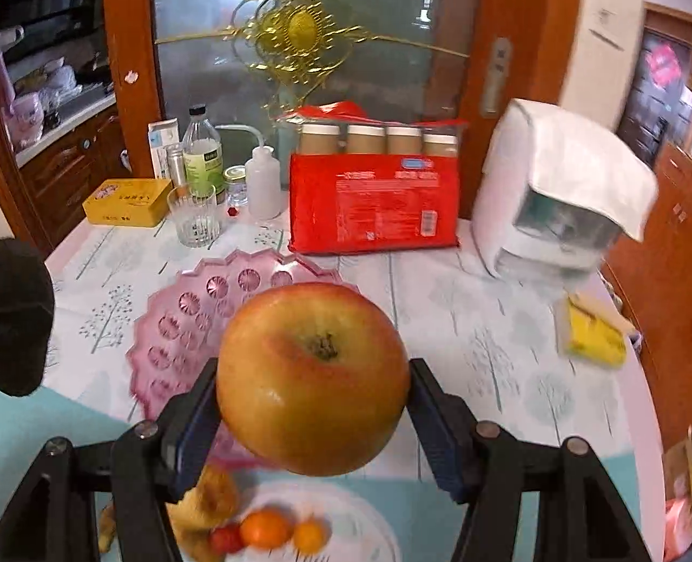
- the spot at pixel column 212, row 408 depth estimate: 92 mm
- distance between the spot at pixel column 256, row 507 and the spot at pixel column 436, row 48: 716 mm
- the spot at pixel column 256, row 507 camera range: 268 mm
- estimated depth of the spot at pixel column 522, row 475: 58 mm
